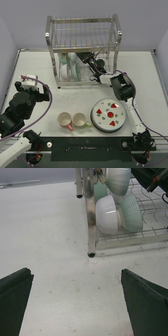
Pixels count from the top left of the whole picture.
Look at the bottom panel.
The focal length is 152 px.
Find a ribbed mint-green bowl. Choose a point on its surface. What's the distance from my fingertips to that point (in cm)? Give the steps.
Where the fingertips would meet: at (75, 271), depth ≈ 14.9 cm
Ribbed mint-green bowl: at (131, 208), depth ≈ 39.2 cm
Ahead = object depth - fingertip depth = 39.2 - 14.9 = 24.3 cm
Right of the fingertips ≈ 13.6 cm
Down from the fingertips ≈ -13.6 cm
Straight-line distance = sqrt(ahead^2 + right^2 + down^2) = sqrt(24.3^2 + 13.6^2 + (-13.6)^2) = 31.0 cm
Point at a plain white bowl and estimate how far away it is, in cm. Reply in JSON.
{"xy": [106, 214], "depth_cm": 38.8}
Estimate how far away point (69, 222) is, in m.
0.537
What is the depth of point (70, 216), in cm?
55.0
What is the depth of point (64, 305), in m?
0.408
